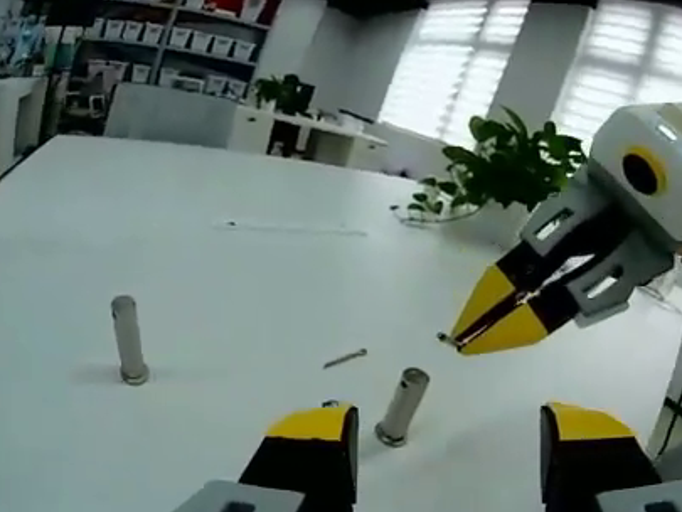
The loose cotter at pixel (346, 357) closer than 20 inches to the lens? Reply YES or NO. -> YES.
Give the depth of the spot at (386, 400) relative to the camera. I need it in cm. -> Approximately 28.5 centimeters.
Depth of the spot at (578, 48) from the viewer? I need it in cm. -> Approximately 198.3 centimeters.
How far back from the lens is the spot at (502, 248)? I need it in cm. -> Approximately 84.6 centimeters.
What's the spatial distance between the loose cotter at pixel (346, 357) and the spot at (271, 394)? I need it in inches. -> Approximately 3.5 inches.
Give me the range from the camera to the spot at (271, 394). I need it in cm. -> Approximately 26.4 centimeters.
